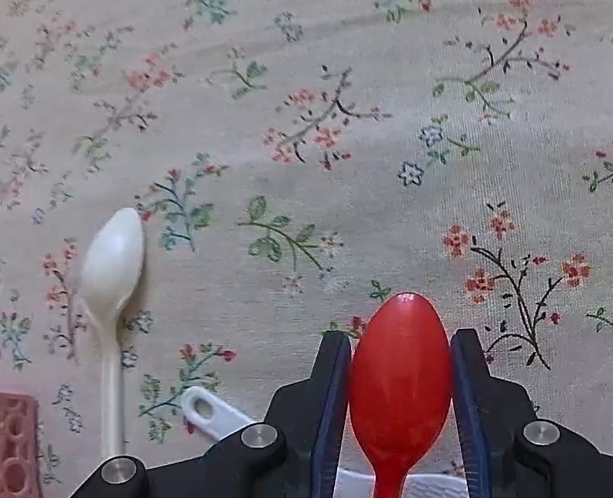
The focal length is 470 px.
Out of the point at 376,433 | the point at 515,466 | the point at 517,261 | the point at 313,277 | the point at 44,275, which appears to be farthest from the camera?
the point at 44,275

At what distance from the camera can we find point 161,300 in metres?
0.195

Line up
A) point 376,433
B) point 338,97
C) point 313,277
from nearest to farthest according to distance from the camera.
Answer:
1. point 376,433
2. point 313,277
3. point 338,97

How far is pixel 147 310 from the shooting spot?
0.644 ft

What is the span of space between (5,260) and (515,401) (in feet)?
0.880

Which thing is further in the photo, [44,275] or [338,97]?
[44,275]

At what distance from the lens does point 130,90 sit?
9.61 inches

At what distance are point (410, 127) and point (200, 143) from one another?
0.097 m

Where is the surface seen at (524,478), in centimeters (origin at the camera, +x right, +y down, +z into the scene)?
(3.5, 4.0, 6.7)

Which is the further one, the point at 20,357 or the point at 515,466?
the point at 20,357

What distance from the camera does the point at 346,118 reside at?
194 mm

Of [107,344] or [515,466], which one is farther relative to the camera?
[107,344]

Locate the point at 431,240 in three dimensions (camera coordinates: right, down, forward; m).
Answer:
(0.045, -0.003, 0.166)

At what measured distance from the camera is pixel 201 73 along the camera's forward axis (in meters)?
0.230

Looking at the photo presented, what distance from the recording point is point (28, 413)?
199 mm

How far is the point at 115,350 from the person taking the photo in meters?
0.194

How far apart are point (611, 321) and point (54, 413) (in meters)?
0.247

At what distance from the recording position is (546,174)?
158mm

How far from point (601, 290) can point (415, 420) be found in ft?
0.299

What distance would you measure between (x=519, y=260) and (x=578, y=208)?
30mm

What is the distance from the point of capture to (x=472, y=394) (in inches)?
3.51

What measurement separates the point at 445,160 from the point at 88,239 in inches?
6.74

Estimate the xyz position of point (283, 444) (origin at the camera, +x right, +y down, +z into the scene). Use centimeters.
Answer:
(-0.5, 3.5, 8.0)
